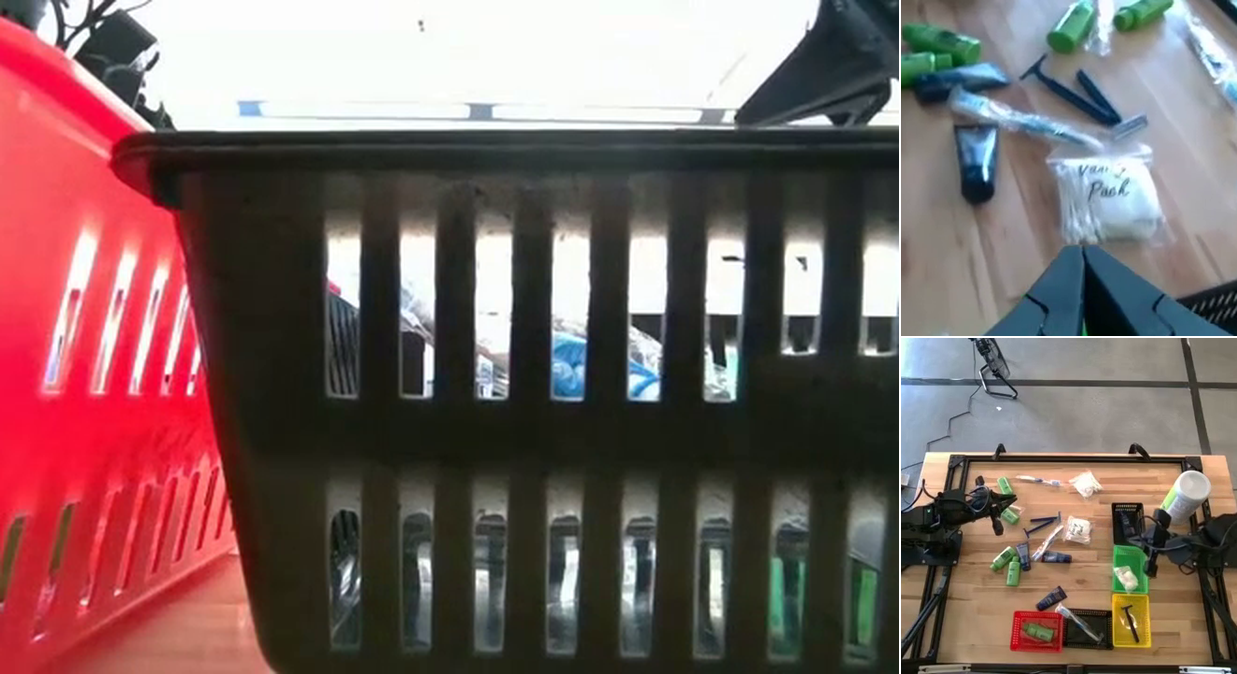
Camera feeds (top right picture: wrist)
3D dist the dark tube at (975,162) to the white packet at (1105,196): 0.117 m
the dark tube at (975,162) width across: 0.033 m
the razors at (1069,93) depth value: 0.438 m
measured depth of the dark tube at (975,162): 0.352 m
